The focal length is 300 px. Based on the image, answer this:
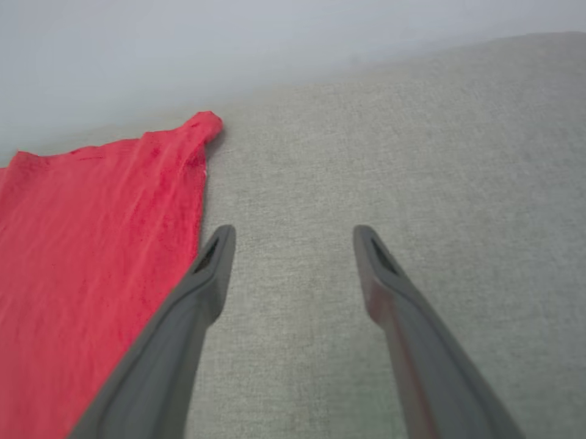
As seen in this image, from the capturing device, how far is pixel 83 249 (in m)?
0.242

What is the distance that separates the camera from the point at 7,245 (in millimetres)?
267

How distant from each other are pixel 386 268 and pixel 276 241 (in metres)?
0.126

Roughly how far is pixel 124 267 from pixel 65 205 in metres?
0.115

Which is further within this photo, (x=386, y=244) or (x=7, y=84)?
(x=7, y=84)

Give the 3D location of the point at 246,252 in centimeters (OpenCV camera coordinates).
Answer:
(-3.2, 2.3, 20.7)

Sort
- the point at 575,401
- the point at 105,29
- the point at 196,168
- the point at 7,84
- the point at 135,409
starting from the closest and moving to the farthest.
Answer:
the point at 135,409, the point at 575,401, the point at 196,168, the point at 105,29, the point at 7,84

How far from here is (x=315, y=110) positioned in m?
0.272

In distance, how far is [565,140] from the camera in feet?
0.674

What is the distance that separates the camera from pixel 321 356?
6.59 inches

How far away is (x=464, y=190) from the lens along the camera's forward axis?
0.199m

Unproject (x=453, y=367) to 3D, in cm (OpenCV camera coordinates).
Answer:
(3.2, 3.0, 5.9)

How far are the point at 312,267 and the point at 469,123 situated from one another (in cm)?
16.7

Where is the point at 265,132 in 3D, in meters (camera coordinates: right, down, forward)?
(-0.025, -0.079, 0.268)

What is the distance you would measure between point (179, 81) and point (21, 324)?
1.250 ft

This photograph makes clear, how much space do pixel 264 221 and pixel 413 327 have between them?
157 millimetres

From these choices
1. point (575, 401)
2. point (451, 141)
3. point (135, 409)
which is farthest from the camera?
point (451, 141)

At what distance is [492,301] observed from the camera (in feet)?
0.541

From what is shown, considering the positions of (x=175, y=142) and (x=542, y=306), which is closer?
(x=542, y=306)

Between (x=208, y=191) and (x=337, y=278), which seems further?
(x=208, y=191)

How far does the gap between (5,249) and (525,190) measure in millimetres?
429

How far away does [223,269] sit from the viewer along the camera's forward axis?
8.9 cm

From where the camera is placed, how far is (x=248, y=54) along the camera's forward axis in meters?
0.425
